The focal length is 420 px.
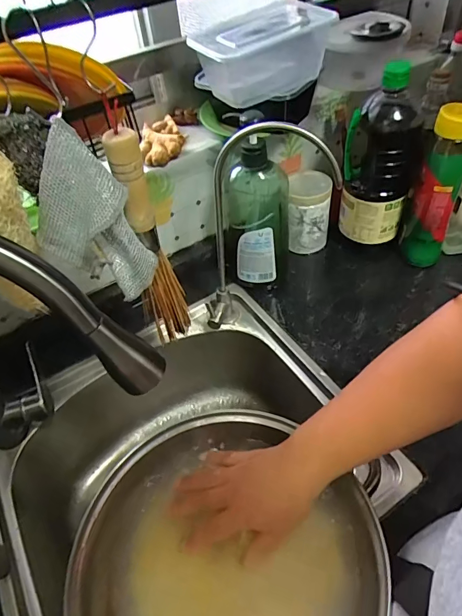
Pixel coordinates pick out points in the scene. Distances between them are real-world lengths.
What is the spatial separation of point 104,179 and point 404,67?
45.9 centimetres

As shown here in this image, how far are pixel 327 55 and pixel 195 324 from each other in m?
0.492

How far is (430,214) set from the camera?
621 millimetres

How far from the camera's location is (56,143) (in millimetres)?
323

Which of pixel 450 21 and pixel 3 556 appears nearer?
pixel 3 556

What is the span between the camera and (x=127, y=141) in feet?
1.133

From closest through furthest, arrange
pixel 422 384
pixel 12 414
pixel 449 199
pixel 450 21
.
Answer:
pixel 422 384 → pixel 12 414 → pixel 449 199 → pixel 450 21

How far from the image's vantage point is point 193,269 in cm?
72.1

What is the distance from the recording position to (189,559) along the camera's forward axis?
1.352 feet

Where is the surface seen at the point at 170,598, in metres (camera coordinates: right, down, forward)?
(-0.057, 0.272, 0.391)

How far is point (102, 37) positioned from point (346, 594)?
0.808 m

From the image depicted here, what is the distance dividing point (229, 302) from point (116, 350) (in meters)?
0.306

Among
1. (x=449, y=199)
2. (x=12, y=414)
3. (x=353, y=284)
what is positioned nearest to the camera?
(x=12, y=414)

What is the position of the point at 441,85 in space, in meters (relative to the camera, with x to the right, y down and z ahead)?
(0.350, -0.370, 0.693)

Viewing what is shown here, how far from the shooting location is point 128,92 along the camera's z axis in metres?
0.441

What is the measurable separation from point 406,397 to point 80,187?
12.12 inches

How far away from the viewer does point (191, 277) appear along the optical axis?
0.718 m

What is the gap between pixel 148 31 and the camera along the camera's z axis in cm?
58.9

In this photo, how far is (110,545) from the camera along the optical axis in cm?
41.8

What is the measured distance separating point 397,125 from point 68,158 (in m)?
0.465

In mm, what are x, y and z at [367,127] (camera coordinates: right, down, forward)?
(203, -269, 621)

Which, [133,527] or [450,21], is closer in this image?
[133,527]
